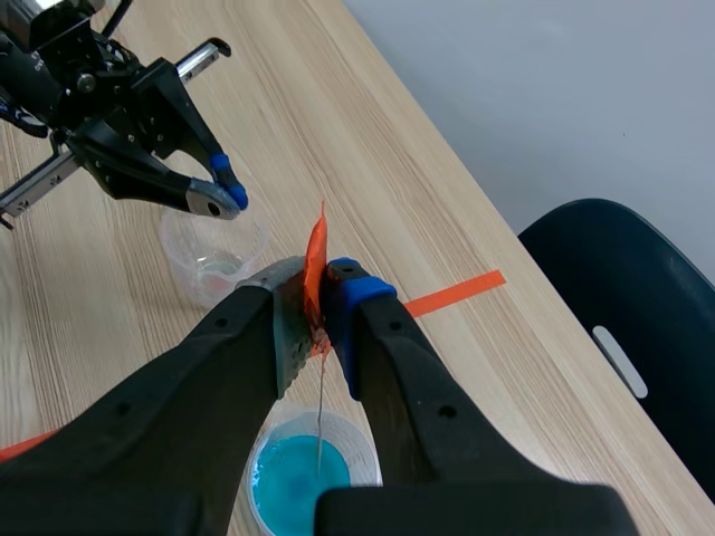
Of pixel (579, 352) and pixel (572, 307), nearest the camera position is pixel (579, 352).
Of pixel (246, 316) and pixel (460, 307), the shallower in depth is pixel (246, 316).
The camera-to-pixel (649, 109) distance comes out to eighty-nine centimetres.
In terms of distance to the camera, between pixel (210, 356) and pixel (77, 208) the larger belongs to pixel (77, 208).
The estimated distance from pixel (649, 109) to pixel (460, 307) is seventy-one centimetres.
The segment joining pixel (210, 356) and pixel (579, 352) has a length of fifty-four centimetres.
